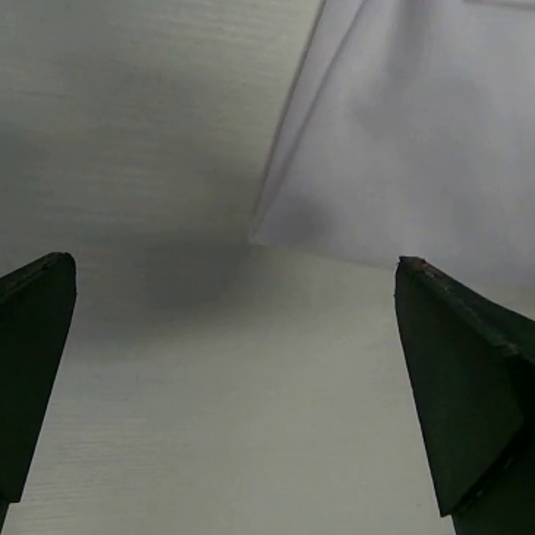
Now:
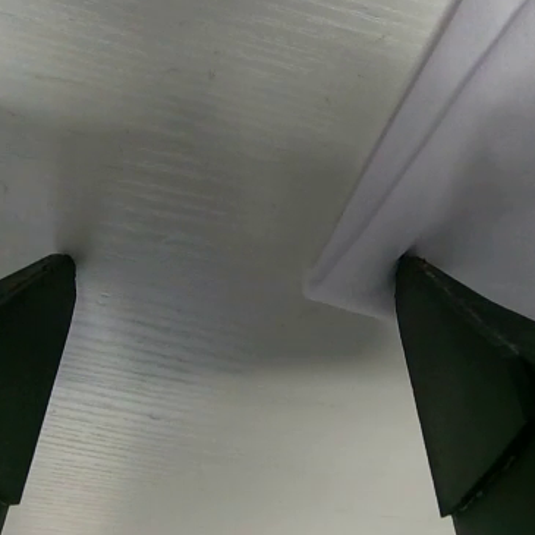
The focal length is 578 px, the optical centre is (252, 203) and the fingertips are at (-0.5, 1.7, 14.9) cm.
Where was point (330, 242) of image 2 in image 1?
[261, 194]
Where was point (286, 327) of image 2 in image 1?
[236, 272]
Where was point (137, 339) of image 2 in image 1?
[103, 307]
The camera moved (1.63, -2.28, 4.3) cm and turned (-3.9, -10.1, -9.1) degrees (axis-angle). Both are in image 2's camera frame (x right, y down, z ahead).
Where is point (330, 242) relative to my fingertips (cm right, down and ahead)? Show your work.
In image 1: (261, 194)
Lens distortion: small
Corrected for the turn = (261, 194) rotated by (3.9, 10.1, 9.1) degrees = (369, 164)
Disparity in y = 164 - 242 = -78 px
Pixels from centre = 164 - 203 = -39 px
Depth = (focal length * move down - pixels from centre * move ahead) / disparity = (578 * (-2.28) - (-39) * 4.3) / (-78) = (-1317.84 - (-167.7)) / (-78) = -1150.14 / (-78) = 14.7 cm
Right of the camera = (x - centre x) * depth / focal length = (330 - 252) * 14.7 / 578 = 2.0 cm
Down from the camera = (y - centre y) * depth / focal length = (242 - 203) * 14.7 / 578 = 1.0 cm
Offset = (right, down, depth) - fingertips = (2.0, 1.0, 14.7) - (-0.5, 1.7, 14.9) = (2.5, -0.7, -0.2) cm
Between the fingers? maybe
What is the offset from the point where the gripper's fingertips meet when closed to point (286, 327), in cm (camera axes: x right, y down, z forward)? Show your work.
In image 1: (236, 272)
Lens distortion: small
Corrected for the turn = (236, 272) rotated by (3.9, 10.1, 9.1) degrees = (330, 238)
Disparity in y = 238 - 327 = -89 px
Pixels from centre = 238 - 203 = 35 px
Depth = (focal length * move down - pixels from centre * move ahead) / disparity = (578 * (-2.28) - 35 * 4.3) / (-89) = (-1317.84 - 150.5) / (-89) = -1468.34 / (-89) = 16.5 cm
Right of the camera = (x - centre x) * depth / focal length = (286 - 252) * 16.5 / 578 = 1.0 cm
Down from the camera = (y - centre y) * depth / focal length = (327 - 203) * 16.5 / 578 = 3.5 cm
Offset = (right, down, depth) - fingertips = (1.0, 3.5, 16.5) - (-0.5, 1.7, 14.9) = (1.5, 1.8, 1.6) cm
Between the fingers? no
